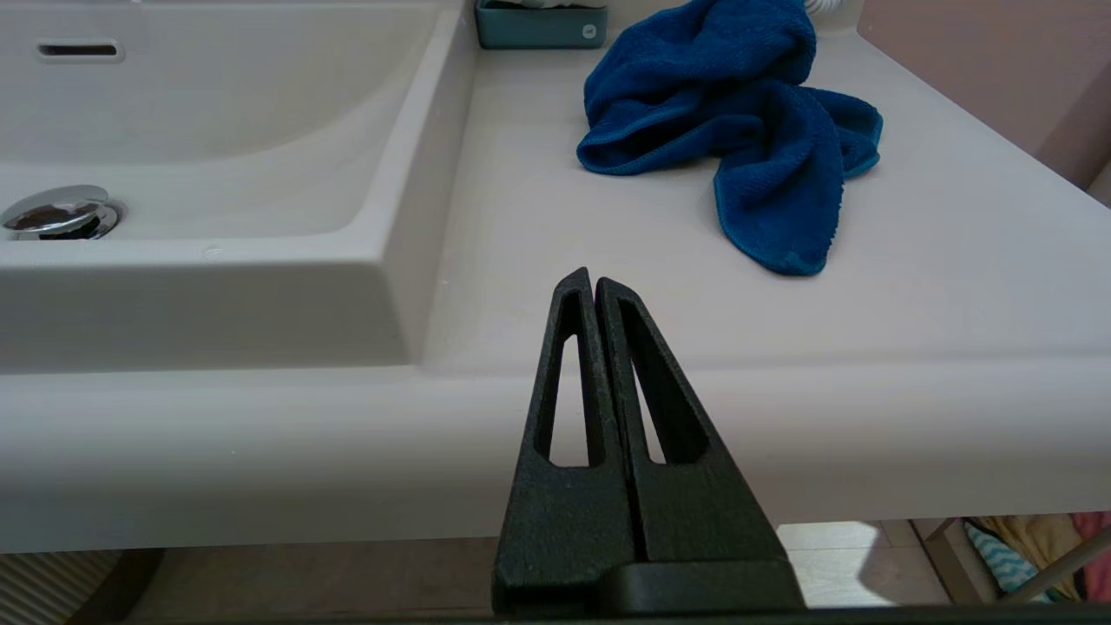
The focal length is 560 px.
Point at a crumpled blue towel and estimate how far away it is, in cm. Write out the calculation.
Location: (737, 122)
Edges: (615, 41), (858, 174)
Size in the image = √((858 − 615)² + (174 − 41)²) = 277 px
Real size ≈ 17.6 cm
Distance = focal length × real size ÷ size in the image = 560 × 17.6 ÷ 277 = 35.6 cm
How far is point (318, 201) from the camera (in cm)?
39.6
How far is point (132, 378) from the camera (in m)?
0.222
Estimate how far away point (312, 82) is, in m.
0.447
